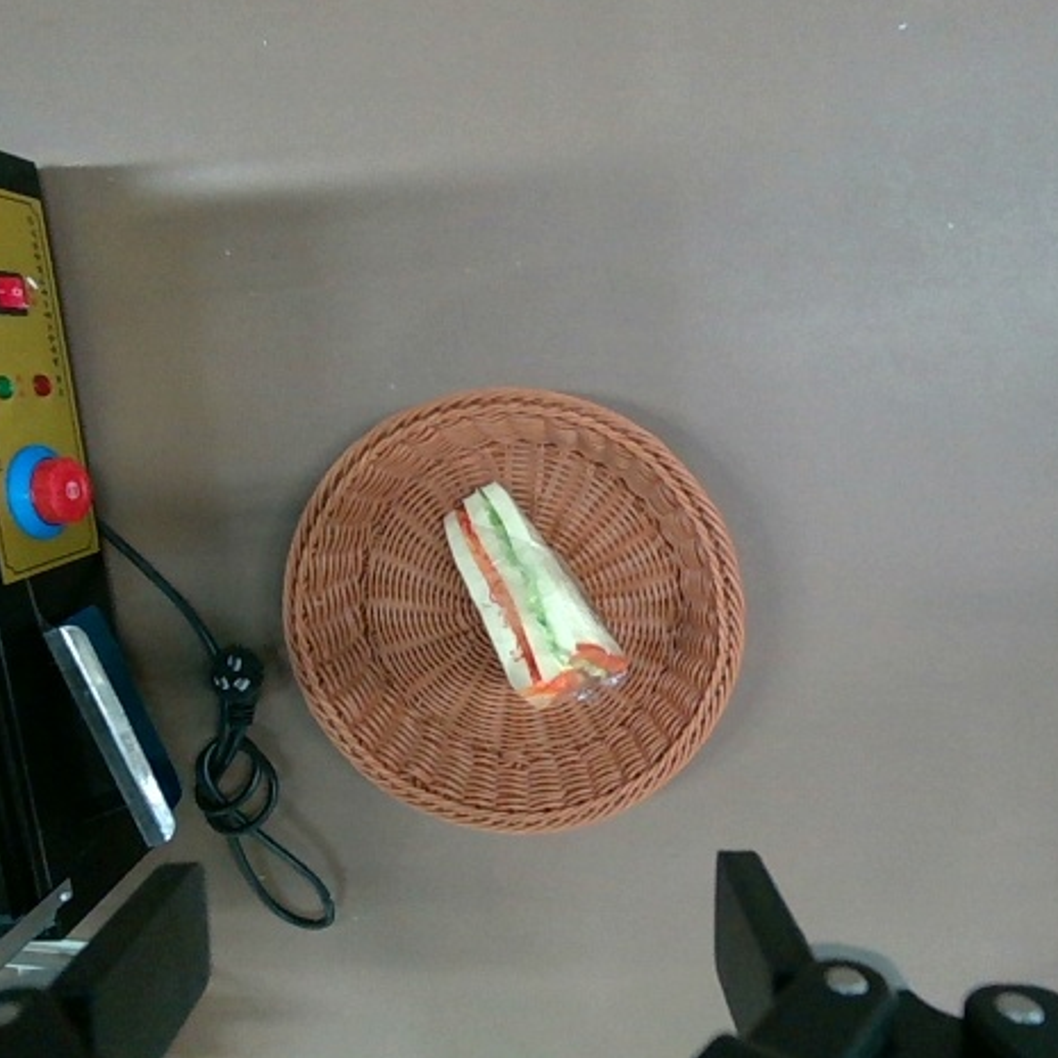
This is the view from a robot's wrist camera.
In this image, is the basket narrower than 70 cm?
Yes
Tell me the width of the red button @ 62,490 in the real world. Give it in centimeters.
Approximately 3.9 cm
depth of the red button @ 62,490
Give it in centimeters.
Approximately 54.2 cm
